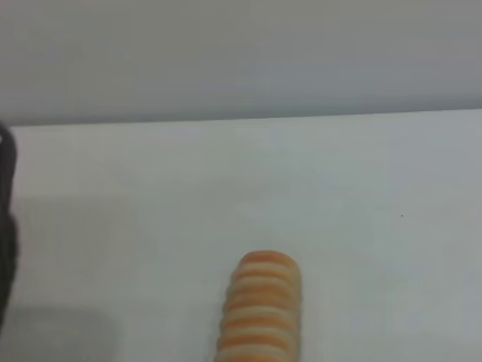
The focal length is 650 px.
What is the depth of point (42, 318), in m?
0.58
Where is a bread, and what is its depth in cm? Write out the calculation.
Position in the image: (260, 331)
Edges: (218, 330), (300, 337)
Size in pixels = sqrt((300 - 218)^2 + (337 - 330)^2) = 82 px
Real size ≈ 6.4 cm
Depth = focal length * real size / size in pixels = 650 * 6.4 / 82 = 50.7 cm
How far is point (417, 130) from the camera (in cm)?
70.4
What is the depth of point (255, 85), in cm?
74.3
